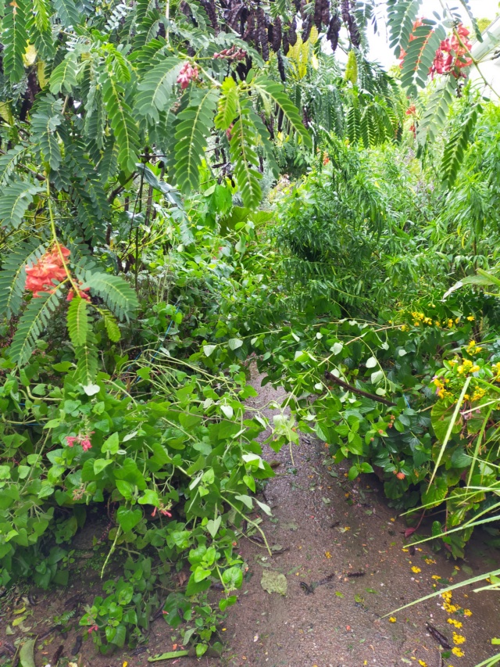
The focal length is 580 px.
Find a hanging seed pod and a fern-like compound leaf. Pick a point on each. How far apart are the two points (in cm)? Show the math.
Hanging seed pod: pixel (262, 33), depth ~ 116.5 cm
Fern-like compound leaf: pixel (245, 155), depth ~ 71.3 cm
Gap across the image ~ 38.5 cm
Depth gap = 116.5 - 71.3 = 45.2 cm
Distance = sqrt(gap across the image**2 + depth gap**2) = sqrt(38.5**2 + 45.2**2) = 59.4 cm
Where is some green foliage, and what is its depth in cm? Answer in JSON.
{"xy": [193, 138], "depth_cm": 73.3}
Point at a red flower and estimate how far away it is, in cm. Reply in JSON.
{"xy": [47, 271], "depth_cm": 90.7}
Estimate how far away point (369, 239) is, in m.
1.46
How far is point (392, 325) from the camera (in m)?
1.39
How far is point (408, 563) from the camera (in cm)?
136.9
